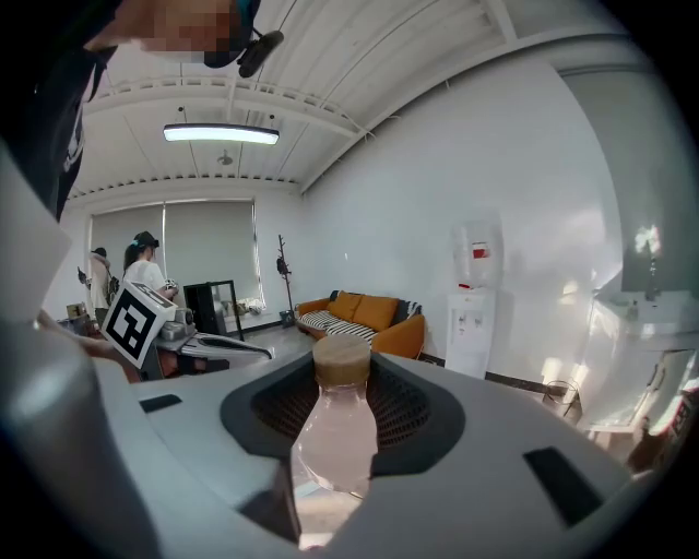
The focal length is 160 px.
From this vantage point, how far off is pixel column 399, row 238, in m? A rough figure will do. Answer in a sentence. Seen from the camera, pixel column 399, row 238 lies at a depth of 1.67 m.
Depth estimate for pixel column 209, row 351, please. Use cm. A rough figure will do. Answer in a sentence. Pixel column 209, row 351 appears at a camera distance of 14 cm.
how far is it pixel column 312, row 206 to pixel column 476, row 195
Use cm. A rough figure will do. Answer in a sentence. From pixel column 312, row 206 to pixel column 476, row 195 it is 273 cm.
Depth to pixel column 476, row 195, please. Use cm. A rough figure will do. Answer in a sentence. The estimated depth of pixel column 476, row 195 from the camera is 102 cm.
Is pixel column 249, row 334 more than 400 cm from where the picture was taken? No
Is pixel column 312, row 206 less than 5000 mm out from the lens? Yes
